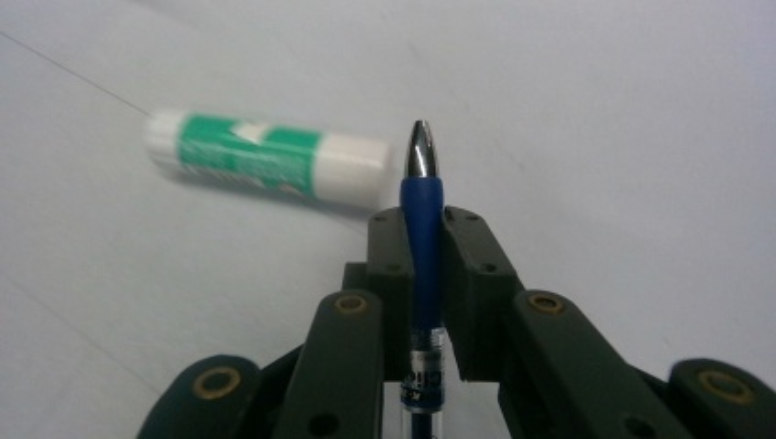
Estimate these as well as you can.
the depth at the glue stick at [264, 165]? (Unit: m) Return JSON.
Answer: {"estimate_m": 0.149}
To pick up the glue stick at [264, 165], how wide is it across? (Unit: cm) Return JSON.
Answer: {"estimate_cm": 2.5}
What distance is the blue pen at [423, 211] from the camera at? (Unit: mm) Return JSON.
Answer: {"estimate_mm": 101}
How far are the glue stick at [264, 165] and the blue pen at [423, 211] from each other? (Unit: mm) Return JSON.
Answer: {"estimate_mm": 76}
